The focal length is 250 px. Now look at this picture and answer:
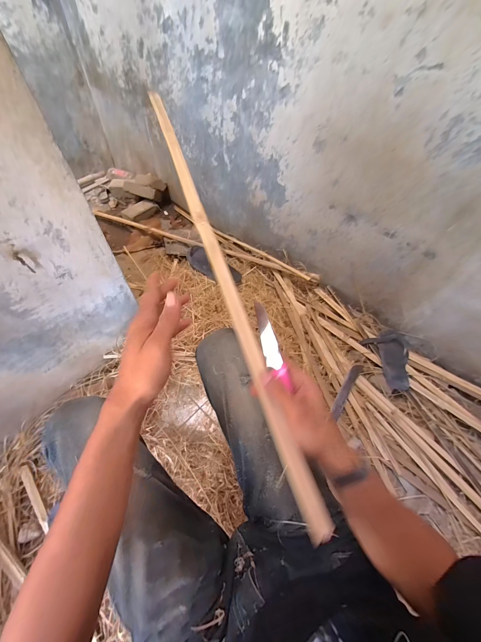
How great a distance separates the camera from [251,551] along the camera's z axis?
43.0 centimetres

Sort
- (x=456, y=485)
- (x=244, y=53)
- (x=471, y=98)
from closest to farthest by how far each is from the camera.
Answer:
(x=471, y=98), (x=456, y=485), (x=244, y=53)

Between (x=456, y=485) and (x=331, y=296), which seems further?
(x=331, y=296)

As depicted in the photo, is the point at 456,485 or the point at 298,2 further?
the point at 456,485

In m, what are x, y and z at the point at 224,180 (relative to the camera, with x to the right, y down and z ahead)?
(-0.076, -0.685, 1.229)

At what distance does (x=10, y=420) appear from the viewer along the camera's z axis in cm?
78.5

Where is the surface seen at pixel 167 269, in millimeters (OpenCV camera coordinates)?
(-347, -245, 1201)

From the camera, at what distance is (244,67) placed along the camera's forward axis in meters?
0.86

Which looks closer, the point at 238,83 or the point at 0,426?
the point at 0,426

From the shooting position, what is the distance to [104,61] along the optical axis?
1304mm

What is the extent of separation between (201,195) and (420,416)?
1.46 metres

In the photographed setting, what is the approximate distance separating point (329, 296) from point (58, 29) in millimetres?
1956

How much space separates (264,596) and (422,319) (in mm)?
964

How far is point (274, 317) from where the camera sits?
1019 mm

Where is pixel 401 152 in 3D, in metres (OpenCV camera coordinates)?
(0.455, -0.475, 0.710)

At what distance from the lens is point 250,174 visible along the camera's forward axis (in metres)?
1.11

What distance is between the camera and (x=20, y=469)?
762 mm

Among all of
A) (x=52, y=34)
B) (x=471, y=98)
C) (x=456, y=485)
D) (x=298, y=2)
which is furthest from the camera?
(x=52, y=34)

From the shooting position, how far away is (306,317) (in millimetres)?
1037

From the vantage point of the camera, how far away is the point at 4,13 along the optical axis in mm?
1182

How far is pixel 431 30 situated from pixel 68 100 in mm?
1801

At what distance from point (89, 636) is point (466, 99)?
3.596ft

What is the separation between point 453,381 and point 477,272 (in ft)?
1.39
